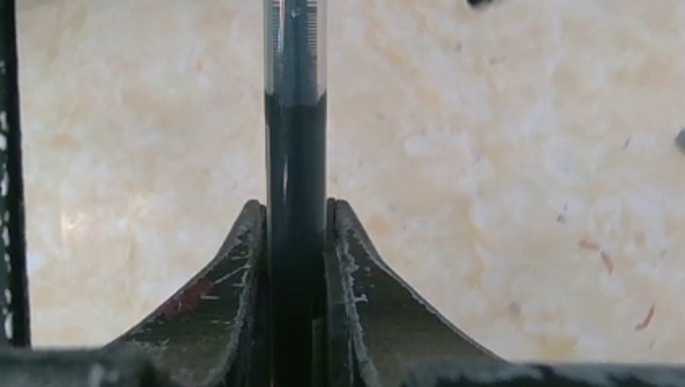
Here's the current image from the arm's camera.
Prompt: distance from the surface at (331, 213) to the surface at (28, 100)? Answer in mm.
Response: roughly 404 millimetres

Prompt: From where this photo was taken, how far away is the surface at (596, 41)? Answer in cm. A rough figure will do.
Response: 43 centimetres.

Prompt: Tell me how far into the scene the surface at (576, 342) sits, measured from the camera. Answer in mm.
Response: About 370 millimetres.

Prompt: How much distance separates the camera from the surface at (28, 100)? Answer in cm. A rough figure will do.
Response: About 47 centimetres.

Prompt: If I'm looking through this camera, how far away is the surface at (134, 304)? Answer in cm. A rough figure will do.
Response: The depth is 41 centimetres.

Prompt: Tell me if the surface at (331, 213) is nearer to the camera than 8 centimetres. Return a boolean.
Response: False

